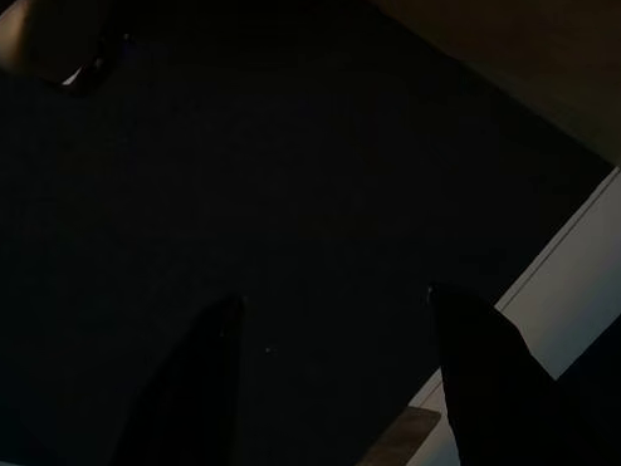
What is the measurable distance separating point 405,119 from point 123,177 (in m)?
0.379

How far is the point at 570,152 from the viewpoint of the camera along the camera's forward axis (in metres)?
0.755

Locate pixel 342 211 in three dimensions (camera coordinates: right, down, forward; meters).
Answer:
(0.046, -0.031, 0.730)

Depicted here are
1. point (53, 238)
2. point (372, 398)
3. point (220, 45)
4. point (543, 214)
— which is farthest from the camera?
point (372, 398)

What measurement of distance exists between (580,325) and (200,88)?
0.810m

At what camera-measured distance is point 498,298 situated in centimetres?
87.6

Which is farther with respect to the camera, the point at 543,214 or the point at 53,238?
the point at 543,214

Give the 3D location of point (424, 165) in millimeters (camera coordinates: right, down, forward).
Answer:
(161, -96, 715)

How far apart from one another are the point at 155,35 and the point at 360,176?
317 millimetres

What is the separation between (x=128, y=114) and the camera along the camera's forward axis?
0.613 metres

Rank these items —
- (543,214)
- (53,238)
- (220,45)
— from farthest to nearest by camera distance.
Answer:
(543,214) → (53,238) → (220,45)

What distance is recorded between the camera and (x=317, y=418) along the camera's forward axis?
3.109ft

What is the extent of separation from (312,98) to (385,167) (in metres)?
0.145

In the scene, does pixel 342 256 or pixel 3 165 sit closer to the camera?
pixel 3 165

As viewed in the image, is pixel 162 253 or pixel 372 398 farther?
pixel 372 398

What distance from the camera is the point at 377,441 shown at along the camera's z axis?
101.2 cm

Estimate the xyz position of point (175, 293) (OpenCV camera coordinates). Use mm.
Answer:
(-202, 91, 755)

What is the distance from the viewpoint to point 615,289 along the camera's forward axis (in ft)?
3.051

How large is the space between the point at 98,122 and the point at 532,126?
584 mm

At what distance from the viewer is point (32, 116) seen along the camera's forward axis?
1.961 feet

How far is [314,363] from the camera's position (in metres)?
0.873

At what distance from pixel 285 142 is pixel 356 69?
5.02 inches

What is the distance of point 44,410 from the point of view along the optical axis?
2.755ft
